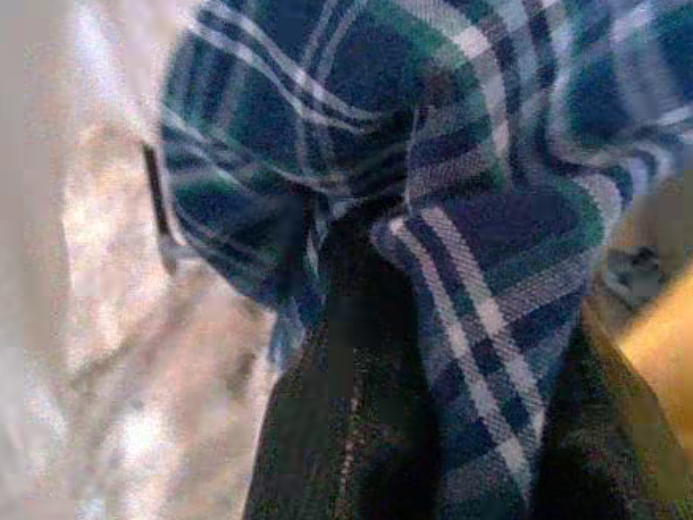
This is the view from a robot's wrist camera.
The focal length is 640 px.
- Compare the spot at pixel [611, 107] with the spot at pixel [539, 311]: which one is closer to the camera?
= spot at pixel [539, 311]
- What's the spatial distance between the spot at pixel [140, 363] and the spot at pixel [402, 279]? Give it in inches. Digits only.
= 32.1
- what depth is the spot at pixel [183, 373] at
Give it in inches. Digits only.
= 32.5
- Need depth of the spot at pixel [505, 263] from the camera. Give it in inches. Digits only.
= 2.4
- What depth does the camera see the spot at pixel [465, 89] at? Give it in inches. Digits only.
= 2.6
